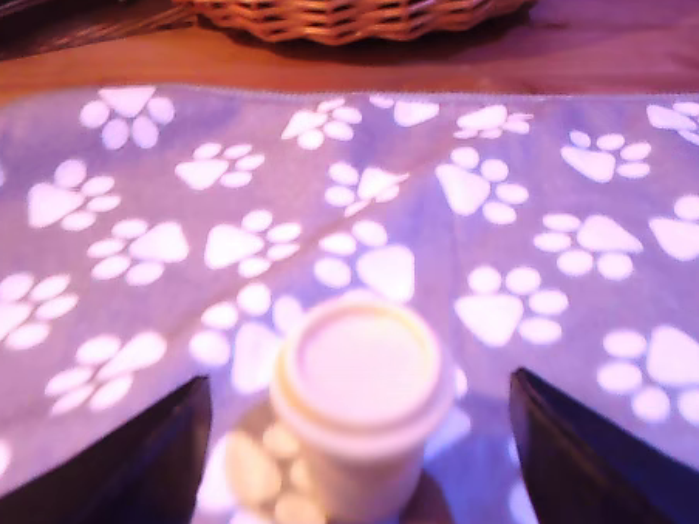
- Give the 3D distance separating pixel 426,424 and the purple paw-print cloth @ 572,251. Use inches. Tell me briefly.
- About 4.5 inches.
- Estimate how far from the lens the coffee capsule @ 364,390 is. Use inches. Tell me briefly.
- Estimated at 5.2 inches.
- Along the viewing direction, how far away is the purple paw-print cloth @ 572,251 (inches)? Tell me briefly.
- Close to 8.7 inches.
